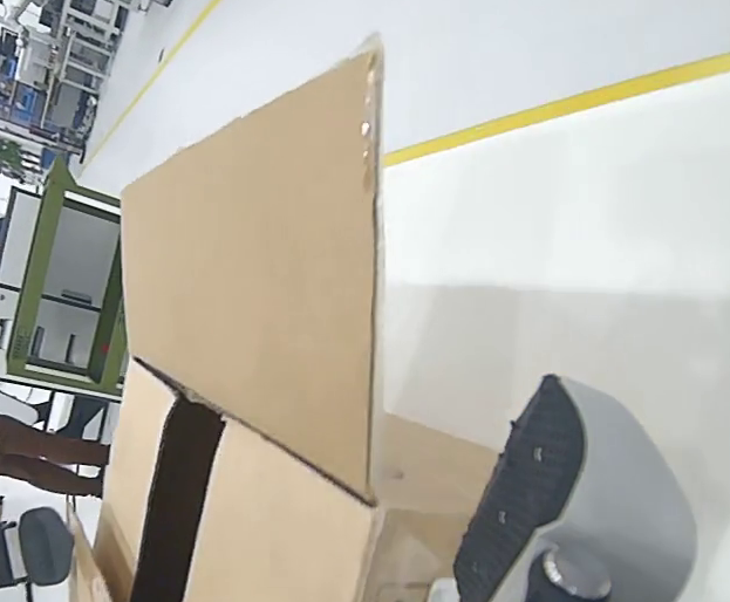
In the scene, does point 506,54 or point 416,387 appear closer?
point 416,387

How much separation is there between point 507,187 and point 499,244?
3.4 cm

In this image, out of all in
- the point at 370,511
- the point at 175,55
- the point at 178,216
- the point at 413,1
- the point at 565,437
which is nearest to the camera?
the point at 565,437

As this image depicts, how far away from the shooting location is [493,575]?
8.4 cm

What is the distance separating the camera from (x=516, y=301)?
1.098 feet

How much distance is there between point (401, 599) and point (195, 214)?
16.9 centimetres

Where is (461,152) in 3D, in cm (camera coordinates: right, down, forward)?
(6.0, -9.8, 40.4)

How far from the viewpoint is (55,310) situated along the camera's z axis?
1814 millimetres

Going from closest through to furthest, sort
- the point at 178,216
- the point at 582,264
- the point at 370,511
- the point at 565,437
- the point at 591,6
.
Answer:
the point at 565,437 < the point at 370,511 < the point at 178,216 < the point at 582,264 < the point at 591,6

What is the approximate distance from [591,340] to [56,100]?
6.300 m

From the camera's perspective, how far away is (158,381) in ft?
0.950

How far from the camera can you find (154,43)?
158.93 inches

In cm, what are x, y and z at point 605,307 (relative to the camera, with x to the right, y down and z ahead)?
(11.3, 0.4, 29.2)

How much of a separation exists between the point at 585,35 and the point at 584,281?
0.994 metres

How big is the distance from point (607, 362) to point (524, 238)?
91 mm

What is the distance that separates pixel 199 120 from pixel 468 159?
8.983 feet

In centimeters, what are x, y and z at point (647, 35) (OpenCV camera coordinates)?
(45.4, -43.0, 104.2)

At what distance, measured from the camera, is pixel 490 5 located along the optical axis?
135.4 centimetres

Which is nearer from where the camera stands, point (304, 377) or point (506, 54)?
point (304, 377)

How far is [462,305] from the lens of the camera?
36.8 cm

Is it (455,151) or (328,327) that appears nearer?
(328,327)

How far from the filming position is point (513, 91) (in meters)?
1.239

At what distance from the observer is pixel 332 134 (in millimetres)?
154
